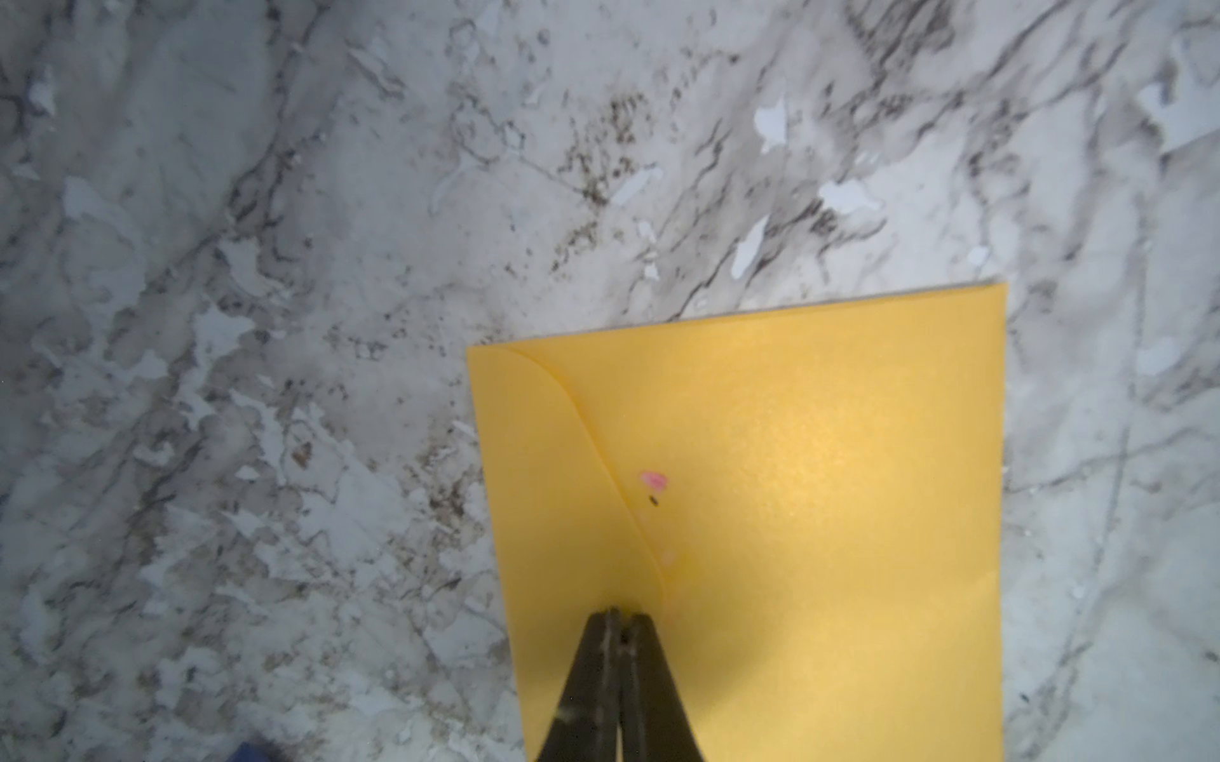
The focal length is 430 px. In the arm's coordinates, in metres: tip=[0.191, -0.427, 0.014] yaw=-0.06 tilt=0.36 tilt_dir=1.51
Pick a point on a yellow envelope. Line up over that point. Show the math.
Yellow envelope: at (792, 462)
Going straight down, the gripper lands at: (616, 628)
Offset right in the image ≈ 0.036 m
Offset up in the image ≈ 0.037 m
Image right, in the arm's axes = (cos(yaw), sin(yaw)) = (cos(-0.06), sin(-0.06)) = (0.998, -0.060)
Image up, in the arm's axes = (-sin(yaw), cos(yaw)) = (0.060, 0.998)
Move = offset right × image right + offset up × image up = 0.036 × (0.998, -0.060) + 0.037 × (0.060, 0.998) = (0.038, 0.035) m
Goal = tip + move = (0.191, -0.427) + (0.038, 0.035) = (0.229, -0.392) m
Distance to move = √(0.038² + 0.035²) = 0.052 m
Lined up before moving (within 0.02 m)? 0.052 ≥ 0.02, so no
